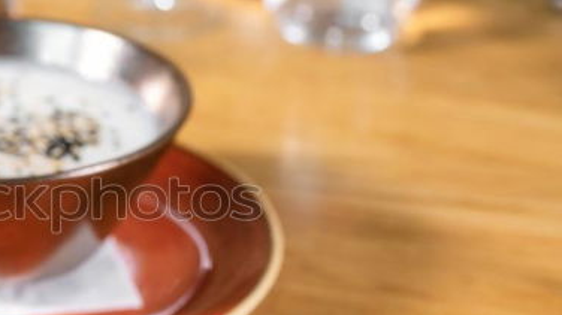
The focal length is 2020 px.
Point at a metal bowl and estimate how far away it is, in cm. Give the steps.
Pixel: (45, 191)
Edge pixels: (21, 278), (93, 30)
Span in the image = √((93 - 21)² + (278 - 30)²) = 258 px
True span ≈ 11.7 cm
Depth = focal length × true span / span in the image = 2020 × 11.7 / 258 = 91.6 cm
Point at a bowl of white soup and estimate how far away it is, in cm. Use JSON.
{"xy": [47, 136], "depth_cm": 94.5}
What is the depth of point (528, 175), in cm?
105.0
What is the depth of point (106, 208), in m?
0.899
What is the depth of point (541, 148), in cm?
107.8
